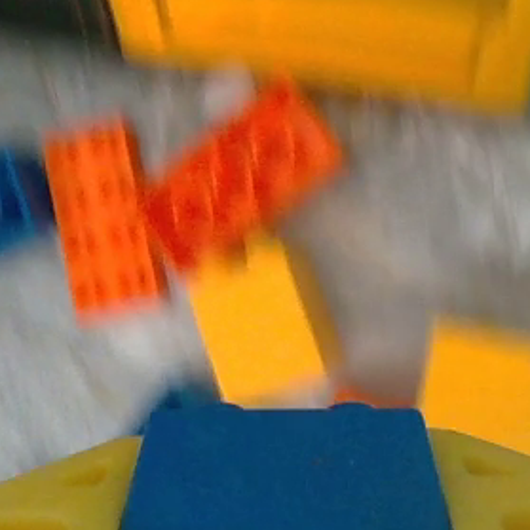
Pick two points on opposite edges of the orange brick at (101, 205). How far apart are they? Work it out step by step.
Real size ≈ 6.2 cm
Edges: (86, 130), (123, 311)
Size in pixels = √((123 - 86)² + (311 - 130)²) = 185 px
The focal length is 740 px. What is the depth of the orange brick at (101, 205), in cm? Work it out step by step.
Depth = focal length · real size / size in pixels = 740 · 6.2 / 185 = 24.8 cm
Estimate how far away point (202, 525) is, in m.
0.066
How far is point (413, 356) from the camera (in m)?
0.231
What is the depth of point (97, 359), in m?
0.258
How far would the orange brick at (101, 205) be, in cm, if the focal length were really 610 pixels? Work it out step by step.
Depth = focal length · real size / size in pixels = 610 · 6.2 / 185 = 20.4 cm
